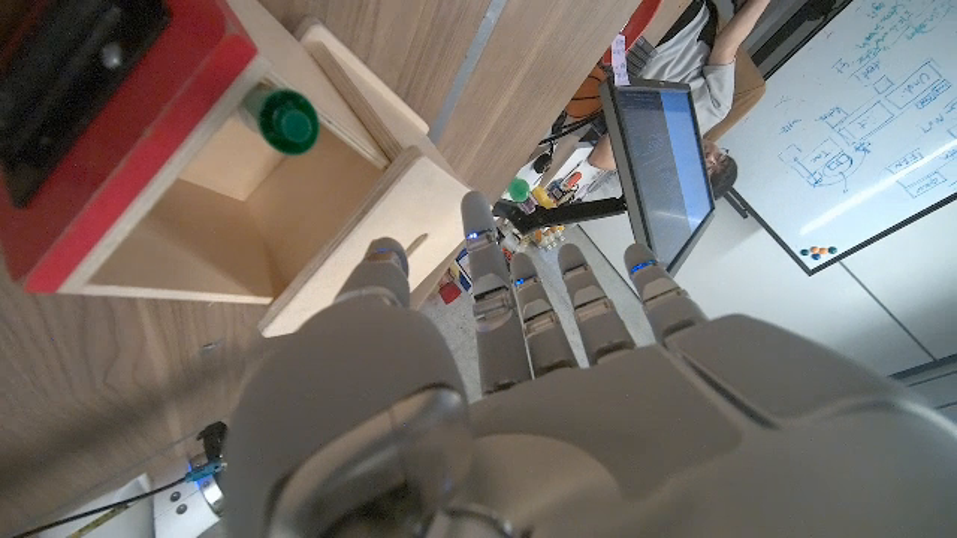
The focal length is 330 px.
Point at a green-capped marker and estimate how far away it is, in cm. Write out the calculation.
Location: (280, 109)
Edges: (263, 136), (302, 97)
Apparent size = √((302 − 263)² + (136 − 97)²) = 55 px
Physical size ≈ 1.7 cm
Depth = focal length × physical size ÷ apparent size = 330 × 1.7 ÷ 55 = 10.2 cm
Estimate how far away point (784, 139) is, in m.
1.470
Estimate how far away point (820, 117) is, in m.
1.383
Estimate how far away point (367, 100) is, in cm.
19.0
